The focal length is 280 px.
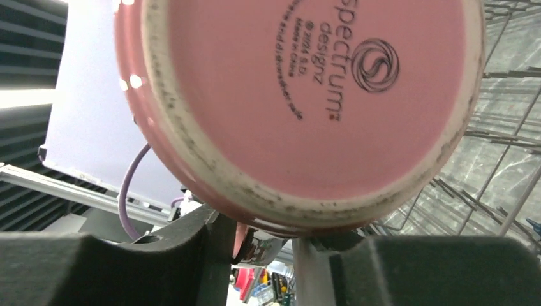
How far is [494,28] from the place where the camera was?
1.635ft

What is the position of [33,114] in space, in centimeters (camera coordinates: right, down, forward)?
(-249.5, -38.5, 282.0)

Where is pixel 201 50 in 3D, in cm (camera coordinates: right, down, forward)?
(-1.8, -2.5, 6.7)

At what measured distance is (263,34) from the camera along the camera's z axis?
0.070 metres

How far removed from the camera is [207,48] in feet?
0.220

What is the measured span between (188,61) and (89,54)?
2.863 ft

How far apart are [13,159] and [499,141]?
3699 mm

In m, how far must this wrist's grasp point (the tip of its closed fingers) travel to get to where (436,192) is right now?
0.457

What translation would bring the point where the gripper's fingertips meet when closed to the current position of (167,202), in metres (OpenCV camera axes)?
(-0.333, 0.140, 0.716)

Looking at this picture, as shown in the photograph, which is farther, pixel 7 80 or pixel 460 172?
pixel 7 80

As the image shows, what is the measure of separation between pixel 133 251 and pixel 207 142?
0.038 meters

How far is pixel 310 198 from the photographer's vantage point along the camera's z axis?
7.1 centimetres

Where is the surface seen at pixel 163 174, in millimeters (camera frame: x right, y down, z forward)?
(-340, 70, 834)

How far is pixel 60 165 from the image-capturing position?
865 mm

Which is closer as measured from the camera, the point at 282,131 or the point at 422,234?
the point at 282,131

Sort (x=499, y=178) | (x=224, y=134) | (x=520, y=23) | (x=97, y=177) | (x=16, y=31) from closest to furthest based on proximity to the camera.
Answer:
(x=224, y=134) → (x=499, y=178) → (x=520, y=23) → (x=97, y=177) → (x=16, y=31)

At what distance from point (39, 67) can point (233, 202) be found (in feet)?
11.831

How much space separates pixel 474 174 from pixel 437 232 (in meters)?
0.111

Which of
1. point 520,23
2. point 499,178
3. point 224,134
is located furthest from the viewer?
point 520,23

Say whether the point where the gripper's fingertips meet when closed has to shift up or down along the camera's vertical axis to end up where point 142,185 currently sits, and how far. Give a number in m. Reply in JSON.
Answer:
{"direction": "down", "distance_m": 0.086}

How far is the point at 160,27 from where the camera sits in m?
0.064

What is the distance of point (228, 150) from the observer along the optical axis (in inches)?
2.70

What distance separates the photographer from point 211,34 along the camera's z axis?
0.220 feet

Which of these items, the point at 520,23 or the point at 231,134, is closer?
the point at 231,134

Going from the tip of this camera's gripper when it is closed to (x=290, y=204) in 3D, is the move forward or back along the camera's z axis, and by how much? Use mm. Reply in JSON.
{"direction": "back", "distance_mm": 80}

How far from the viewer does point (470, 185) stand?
43.1cm

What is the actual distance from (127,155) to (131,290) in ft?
3.050
